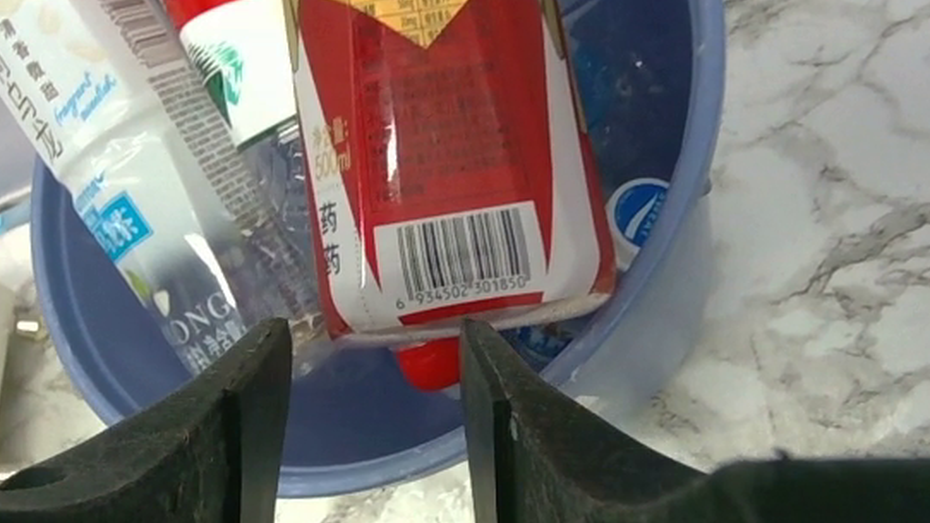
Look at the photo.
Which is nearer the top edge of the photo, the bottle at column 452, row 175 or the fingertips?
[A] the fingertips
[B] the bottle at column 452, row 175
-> B
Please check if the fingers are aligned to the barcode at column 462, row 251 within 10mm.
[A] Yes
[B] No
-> B
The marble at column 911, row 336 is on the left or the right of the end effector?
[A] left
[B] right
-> B
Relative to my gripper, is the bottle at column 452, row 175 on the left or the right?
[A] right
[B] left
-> A
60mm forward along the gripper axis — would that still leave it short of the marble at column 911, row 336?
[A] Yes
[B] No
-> A
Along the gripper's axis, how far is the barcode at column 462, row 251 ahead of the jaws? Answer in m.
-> 0.011m
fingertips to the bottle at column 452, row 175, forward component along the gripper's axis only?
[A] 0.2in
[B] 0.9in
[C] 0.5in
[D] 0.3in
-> B
